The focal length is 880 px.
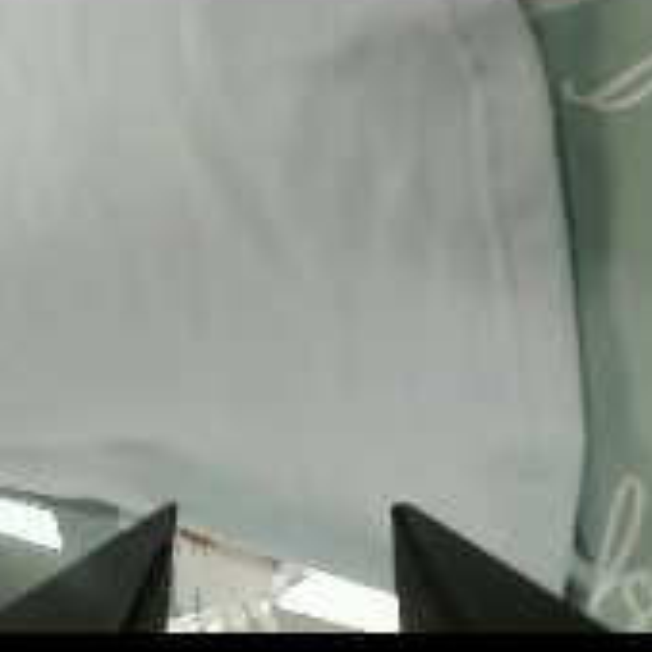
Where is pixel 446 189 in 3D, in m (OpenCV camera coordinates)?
(0.032, -0.036, 0.235)

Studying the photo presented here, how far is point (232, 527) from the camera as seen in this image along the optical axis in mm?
340

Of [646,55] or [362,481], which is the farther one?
[362,481]

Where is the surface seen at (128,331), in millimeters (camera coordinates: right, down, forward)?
(-80, 2, 352)

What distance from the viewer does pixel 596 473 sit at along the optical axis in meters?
0.228

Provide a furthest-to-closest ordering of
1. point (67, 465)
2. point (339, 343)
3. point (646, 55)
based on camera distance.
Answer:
point (67, 465) > point (339, 343) > point (646, 55)

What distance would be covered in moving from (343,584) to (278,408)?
0.217ft

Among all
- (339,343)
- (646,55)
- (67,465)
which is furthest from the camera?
(67,465)

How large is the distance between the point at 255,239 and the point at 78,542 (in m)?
0.226

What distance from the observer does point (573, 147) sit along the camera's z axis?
0.690ft

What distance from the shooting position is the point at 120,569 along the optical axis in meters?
0.151

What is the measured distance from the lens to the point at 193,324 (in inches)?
12.70

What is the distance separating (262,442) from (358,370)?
6.0cm

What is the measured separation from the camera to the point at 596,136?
0.206 meters

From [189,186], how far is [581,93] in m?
0.144

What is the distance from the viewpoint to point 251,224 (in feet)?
0.947

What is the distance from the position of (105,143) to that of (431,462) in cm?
17.2

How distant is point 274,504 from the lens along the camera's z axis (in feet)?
1.045

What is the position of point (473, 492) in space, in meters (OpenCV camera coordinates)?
(0.043, 0.048, 0.256)

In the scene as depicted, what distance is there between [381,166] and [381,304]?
40 mm

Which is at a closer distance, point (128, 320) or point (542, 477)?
point (542, 477)

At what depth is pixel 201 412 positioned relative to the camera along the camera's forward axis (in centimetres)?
33.4
